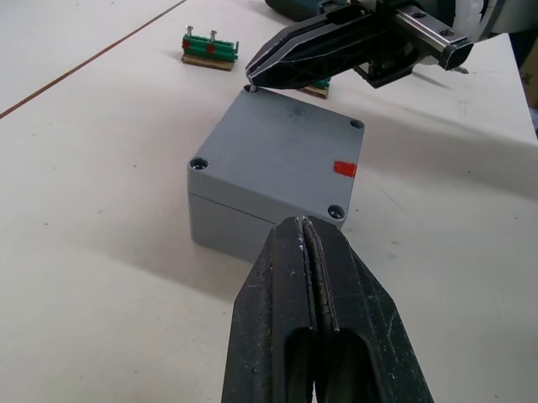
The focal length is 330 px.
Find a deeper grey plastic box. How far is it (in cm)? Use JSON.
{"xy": [262, 171], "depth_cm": 14.5}
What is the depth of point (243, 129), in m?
0.160
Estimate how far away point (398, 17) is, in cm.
16.6
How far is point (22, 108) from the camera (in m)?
0.214
